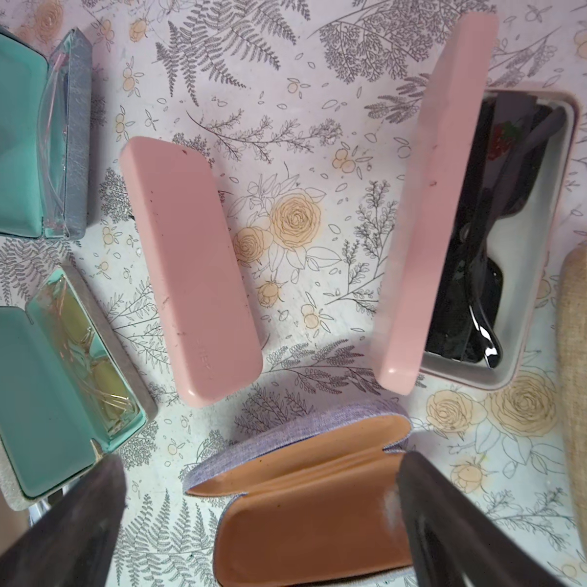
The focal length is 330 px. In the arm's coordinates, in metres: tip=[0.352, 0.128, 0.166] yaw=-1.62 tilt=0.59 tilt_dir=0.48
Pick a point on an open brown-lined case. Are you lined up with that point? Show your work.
Open brown-lined case: pixel (304, 518)
Where the gripper would land: (330, 372)
Error right in the picture: about -0.016 m
Error up in the picture: about -0.090 m
Picture right, in the arm's axes = (cos(yaw), sin(yaw)) = (cos(-1.62), sin(-1.62)) = (-0.049, -0.999)
Picture up, in the arm's axes = (-sin(yaw), cos(yaw)) = (0.999, -0.049)
Move = error right * picture right + error up * picture up = -0.016 * (-0.049, -0.999) + (-0.090) * (0.999, -0.049) = (-0.089, 0.020) m
New position = tip + move = (0.352, 0.128) + (-0.089, 0.020) = (0.263, 0.148) m
Distance to move = sqrt((-0.089)^2 + 0.020^2) = 0.091 m
Lined up (within 0.02 m)? 0.091 >= 0.02, so no
